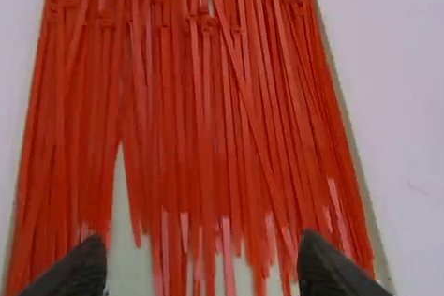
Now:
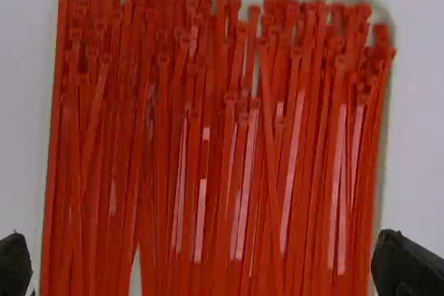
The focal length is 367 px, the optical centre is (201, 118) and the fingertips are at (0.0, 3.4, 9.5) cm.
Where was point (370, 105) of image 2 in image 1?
[306, 14]
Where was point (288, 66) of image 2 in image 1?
out of view
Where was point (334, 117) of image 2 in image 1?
[280, 25]
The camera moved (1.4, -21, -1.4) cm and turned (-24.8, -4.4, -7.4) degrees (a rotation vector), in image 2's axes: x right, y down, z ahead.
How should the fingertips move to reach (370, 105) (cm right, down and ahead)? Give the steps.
Match in image 1: (306, 14)
Lens distortion: small
Corrected for the turn = (306, 14) rotated by (24.8, 4.4, 7.4) degrees = (398, -180)
Parallax in y = -180 − 105 = -285 px
Pixels from centre = -180 − 118 = -298 px
Depth = (focal length × move down − pixels from centre × move ahead) ÷ parallax = (367 × (-21) − (-298) × (-1.4)) ÷ (-285) = (-7707 − 417.2) ÷ (-285) = -8124.2 ÷ (-285) = 28.5 cm
Right of the camera = (x − centre x) × depth ÷ focal length = (370 − 201) × 28.5 ÷ 367 = 13.1 cm
Down from the camera = (y − centre y) × depth ÷ focal length = (105 − 118) × 28.5 ÷ 367 = -1.0 cm
Offset = (right, down, depth) − fingertips = (13.1, -1.0, 28.5) − (0.0, 3.4, 9.5) = (13.1, -4.4, 19.0) cm
Between the fingers? no
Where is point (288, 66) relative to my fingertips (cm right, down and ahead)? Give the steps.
Match in image 1: out of view, so can't triangulate
Depth ≈ 28.7 cm
Right of the camera = (x − centre x) × depth ÷ focal length = (288 − 201) × 28.7 ÷ 367 = 6.8 cm
Down from the camera = (y − centre y) × depth ÷ focal length = (66 − 118) × 28.7 ÷ 367 = -4.1 cm
Offset = (right, down, depth) − fingertips = (6.8, -4.1, 28.7) − (0.0, 3.4, 9.5) = (6.8, -7.5, 19.2) cm
Between the fingers? no
